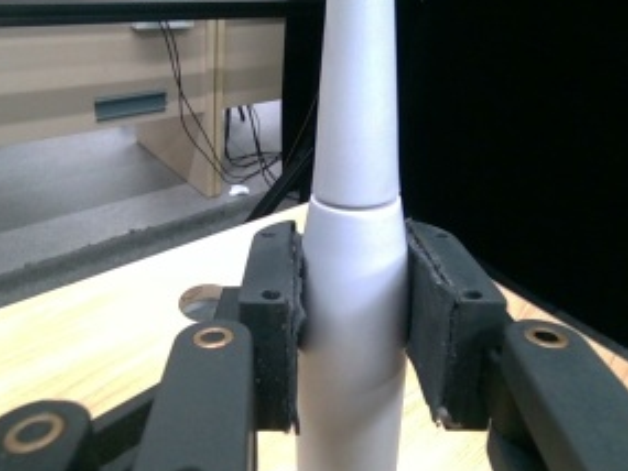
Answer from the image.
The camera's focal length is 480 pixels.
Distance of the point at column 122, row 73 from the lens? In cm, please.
129.2
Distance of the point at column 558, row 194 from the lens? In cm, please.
69.7
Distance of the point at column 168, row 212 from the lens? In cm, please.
158.4
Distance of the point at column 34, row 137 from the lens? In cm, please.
120.3
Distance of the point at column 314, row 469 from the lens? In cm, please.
11.7
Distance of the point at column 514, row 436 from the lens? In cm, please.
7.0
